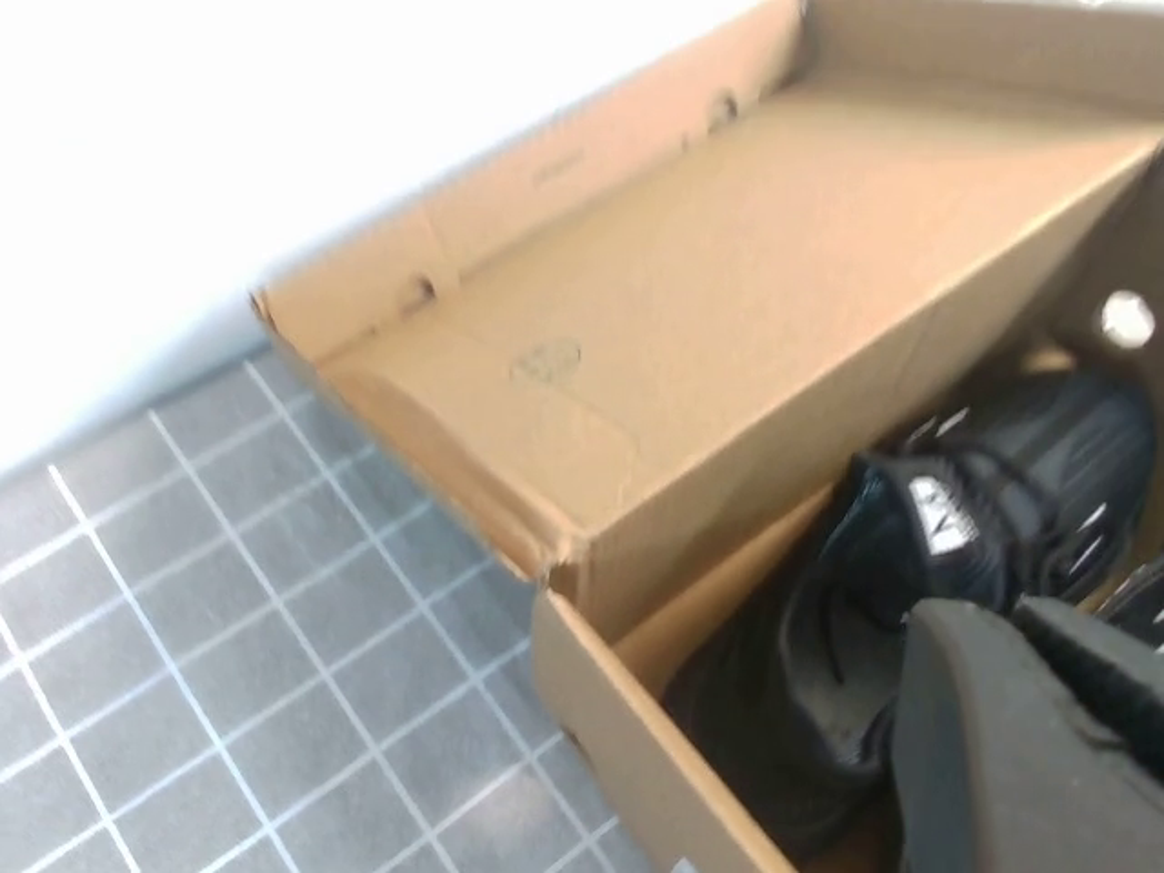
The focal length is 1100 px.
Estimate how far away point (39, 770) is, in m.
0.454
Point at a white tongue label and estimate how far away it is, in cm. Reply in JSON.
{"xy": [948, 526], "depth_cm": 39.7}
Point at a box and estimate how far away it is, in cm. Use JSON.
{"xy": [632, 335], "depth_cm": 44.1}
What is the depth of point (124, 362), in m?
0.501
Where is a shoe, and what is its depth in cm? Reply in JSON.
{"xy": [1008, 499], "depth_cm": 43.7}
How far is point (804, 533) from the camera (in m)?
0.453
